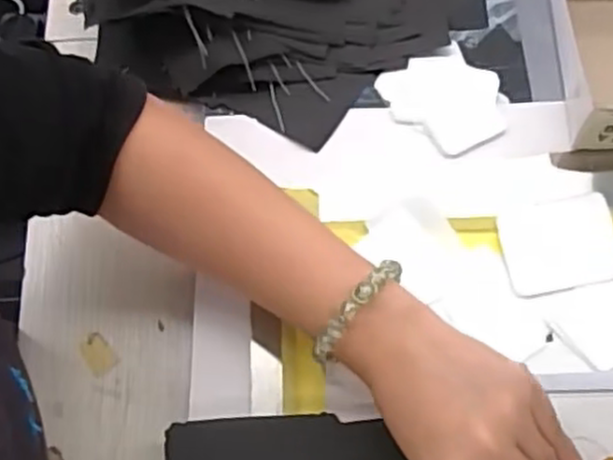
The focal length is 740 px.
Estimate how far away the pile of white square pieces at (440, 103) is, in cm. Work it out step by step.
Opposite edges: (396, 122), (494, 73)
True size ≈ 6.8 cm
Size in pixels = √((494 - 396)² + (122 - 73)²) = 110 px
Depth = focal length × true size / size in pixels = 740 × 6.8 / 110 = 45.7 cm
